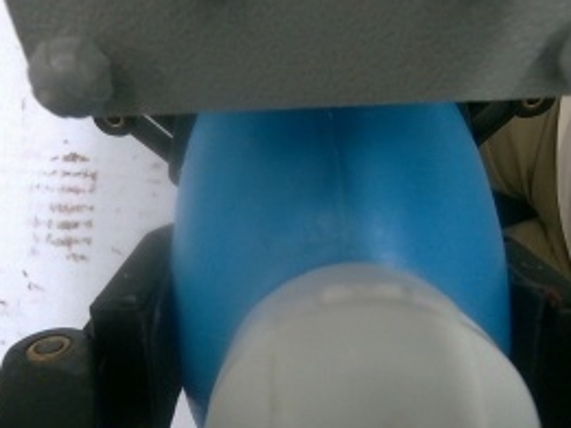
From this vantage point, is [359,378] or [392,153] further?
[392,153]

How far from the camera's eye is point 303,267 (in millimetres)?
68

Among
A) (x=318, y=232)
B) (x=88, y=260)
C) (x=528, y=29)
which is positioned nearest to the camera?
(x=528, y=29)

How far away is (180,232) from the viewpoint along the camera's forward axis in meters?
0.082

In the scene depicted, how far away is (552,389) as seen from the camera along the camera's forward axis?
0.076m

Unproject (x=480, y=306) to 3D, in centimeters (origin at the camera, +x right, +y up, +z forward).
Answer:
(3.1, -1.5, 7.5)

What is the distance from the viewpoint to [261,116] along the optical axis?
0.076 m

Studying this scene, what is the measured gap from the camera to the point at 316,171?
2.82 inches

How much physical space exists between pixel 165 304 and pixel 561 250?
46.3cm

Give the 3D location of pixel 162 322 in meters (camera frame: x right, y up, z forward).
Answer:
(-0.020, -0.018, 0.077)

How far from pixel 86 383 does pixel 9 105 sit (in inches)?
12.02

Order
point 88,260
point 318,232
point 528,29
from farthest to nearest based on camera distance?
point 88,260 > point 318,232 > point 528,29

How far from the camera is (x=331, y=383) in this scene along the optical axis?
0.052m

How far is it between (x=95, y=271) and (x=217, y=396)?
288mm

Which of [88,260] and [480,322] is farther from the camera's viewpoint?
[88,260]

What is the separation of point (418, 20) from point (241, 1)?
1.8 centimetres

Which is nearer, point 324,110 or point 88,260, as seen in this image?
point 324,110

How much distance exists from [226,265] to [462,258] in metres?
0.037

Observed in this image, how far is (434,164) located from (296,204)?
2.3 centimetres

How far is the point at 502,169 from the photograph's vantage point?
0.474 m

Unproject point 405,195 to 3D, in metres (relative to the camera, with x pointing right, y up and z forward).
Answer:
(0.018, 0.003, 0.072)

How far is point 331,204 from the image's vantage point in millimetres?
70

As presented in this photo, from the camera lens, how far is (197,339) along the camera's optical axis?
76mm
